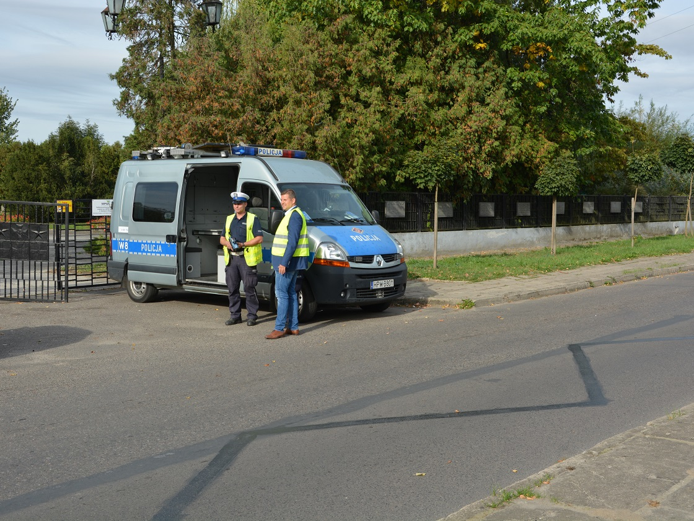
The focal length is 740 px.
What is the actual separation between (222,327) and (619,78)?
22.3 m

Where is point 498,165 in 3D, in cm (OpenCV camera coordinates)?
(496, -309, 2415)

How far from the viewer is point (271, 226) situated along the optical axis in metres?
10.6

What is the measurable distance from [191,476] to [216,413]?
1.46 metres

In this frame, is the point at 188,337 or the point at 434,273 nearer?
the point at 188,337

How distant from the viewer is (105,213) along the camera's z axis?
15886 millimetres

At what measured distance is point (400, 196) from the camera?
21.6 metres

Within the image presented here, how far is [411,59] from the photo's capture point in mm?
22772

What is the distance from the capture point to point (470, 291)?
46.0 ft

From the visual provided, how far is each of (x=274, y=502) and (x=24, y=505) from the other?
4.81 feet

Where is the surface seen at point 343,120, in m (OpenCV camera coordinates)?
(-0.09, -3.61, 19.06)

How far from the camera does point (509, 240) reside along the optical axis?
2589cm

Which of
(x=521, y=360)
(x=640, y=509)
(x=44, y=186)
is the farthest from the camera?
(x=44, y=186)

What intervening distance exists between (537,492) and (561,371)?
3654mm

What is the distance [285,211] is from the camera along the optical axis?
34.3 feet

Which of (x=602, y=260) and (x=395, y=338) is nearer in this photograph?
(x=395, y=338)

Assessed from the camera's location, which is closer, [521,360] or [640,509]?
[640,509]

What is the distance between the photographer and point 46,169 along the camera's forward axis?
38611 millimetres

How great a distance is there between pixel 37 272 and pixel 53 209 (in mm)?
5118

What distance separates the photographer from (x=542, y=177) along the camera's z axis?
24.1 metres

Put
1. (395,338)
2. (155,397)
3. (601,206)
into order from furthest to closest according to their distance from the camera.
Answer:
(601,206) → (395,338) → (155,397)

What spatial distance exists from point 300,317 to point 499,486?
6960 millimetres

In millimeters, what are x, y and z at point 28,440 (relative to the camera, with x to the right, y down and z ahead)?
(-2399, 1353, 5582)
